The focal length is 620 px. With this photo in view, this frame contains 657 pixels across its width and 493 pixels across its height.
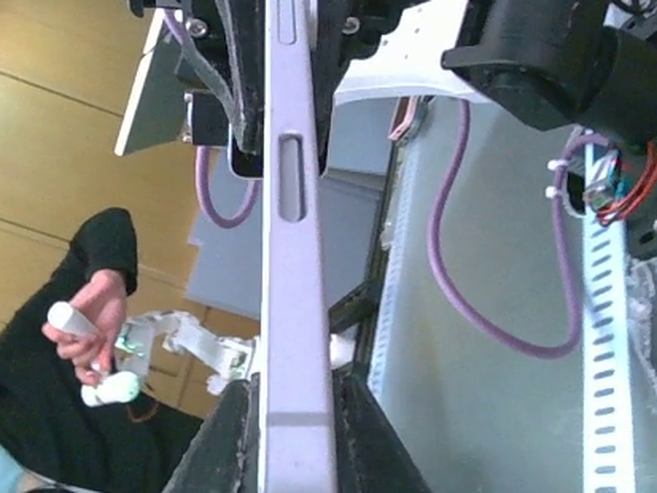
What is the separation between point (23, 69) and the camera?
328.7cm

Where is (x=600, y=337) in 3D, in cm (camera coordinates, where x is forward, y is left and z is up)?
(40.4, -17.1, -5.7)

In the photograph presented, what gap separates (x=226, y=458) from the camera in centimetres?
6.8

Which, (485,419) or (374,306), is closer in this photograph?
(485,419)

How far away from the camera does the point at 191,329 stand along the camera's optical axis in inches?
46.10

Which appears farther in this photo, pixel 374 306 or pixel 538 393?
pixel 374 306

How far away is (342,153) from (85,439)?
282.0 cm

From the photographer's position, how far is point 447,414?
56.3 centimetres

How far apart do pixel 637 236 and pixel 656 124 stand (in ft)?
0.224

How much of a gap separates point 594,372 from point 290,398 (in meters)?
0.379

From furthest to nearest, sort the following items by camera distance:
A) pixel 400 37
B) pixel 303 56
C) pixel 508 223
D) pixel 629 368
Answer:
pixel 508 223
pixel 400 37
pixel 629 368
pixel 303 56

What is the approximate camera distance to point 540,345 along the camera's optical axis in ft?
1.532

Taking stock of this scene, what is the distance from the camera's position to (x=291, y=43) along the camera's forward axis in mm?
109

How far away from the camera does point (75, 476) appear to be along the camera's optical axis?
0.945 m

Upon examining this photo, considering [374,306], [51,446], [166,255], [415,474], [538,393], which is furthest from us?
[166,255]

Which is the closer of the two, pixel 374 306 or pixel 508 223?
pixel 508 223

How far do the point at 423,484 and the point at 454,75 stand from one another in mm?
349

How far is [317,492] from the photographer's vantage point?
0.211 feet

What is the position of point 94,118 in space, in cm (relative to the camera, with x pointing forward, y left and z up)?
(335.4, 130.4, 71.4)

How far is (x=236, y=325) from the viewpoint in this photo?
350.0 centimetres

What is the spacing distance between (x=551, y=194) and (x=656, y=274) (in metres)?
0.126

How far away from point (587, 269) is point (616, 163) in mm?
75

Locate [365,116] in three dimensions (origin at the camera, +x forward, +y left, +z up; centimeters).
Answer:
(368.3, -21.8, 77.8)
